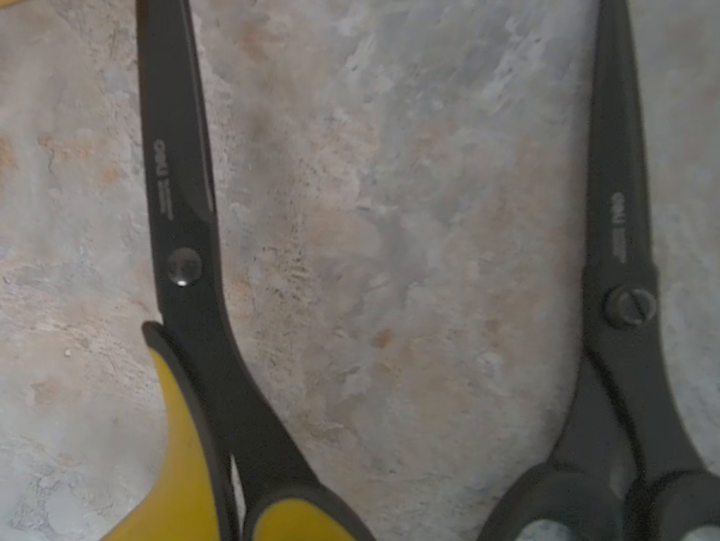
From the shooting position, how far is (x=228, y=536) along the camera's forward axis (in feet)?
0.245

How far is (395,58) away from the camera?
0.432 ft

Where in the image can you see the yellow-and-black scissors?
[189,327]

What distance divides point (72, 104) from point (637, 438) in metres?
0.162

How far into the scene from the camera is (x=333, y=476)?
4.76 inches

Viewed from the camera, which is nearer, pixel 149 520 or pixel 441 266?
pixel 149 520

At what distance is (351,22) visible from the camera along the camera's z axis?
0.131 m

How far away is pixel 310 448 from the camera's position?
121mm

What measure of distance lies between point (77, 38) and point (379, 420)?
0.419 feet

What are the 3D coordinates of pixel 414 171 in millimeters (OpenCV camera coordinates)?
(12, -22, 130)

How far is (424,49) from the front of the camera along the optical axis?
0.435 feet

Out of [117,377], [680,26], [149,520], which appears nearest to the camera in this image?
[149,520]

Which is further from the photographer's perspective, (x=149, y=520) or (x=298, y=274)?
(x=298, y=274)

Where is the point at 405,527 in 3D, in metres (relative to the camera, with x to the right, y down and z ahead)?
(0.011, 0.061, 0.122)

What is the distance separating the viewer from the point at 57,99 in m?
0.122

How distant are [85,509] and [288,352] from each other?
70 millimetres

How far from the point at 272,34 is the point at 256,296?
6.4cm

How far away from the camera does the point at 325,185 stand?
0.417 feet
